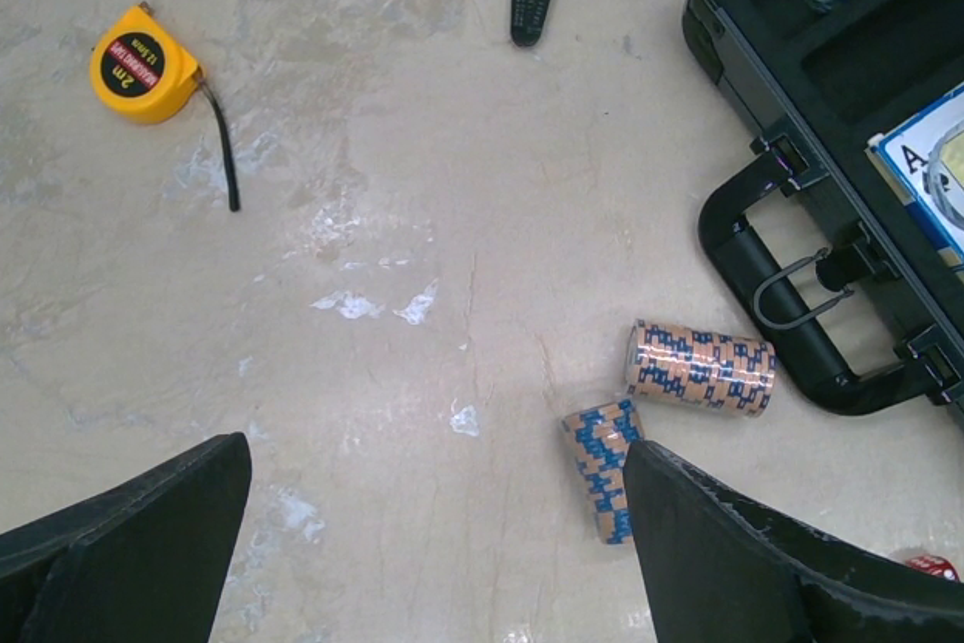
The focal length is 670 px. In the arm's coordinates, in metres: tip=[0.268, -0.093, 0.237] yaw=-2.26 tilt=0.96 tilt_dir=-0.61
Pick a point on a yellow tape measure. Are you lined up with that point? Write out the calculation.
Yellow tape measure: at (149, 74)
Going straight down, the gripper lands at: (497, 429)
Offset right in the image: about -0.204 m
Offset up in the image: about 0.204 m
Image right, in the arm's axes = (cos(yaw), sin(yaw)) = (cos(-2.26), sin(-2.26)) = (-0.636, -0.772)
Image up, in the arm's axes = (-sin(yaw), cos(yaw)) = (0.772, -0.636)
Move = offset right * image right + offset up * image up = -0.204 * (-0.636, -0.772) + 0.204 * (0.772, -0.636) = (0.287, 0.028) m
New position = tip + move = (0.268, -0.093) + (0.287, 0.028) = (0.555, -0.065) m
Length of the move = sqrt(0.287^2 + 0.028^2) = 0.288 m
Lined up (within 0.02 m)? 0.288 >= 0.02, so no
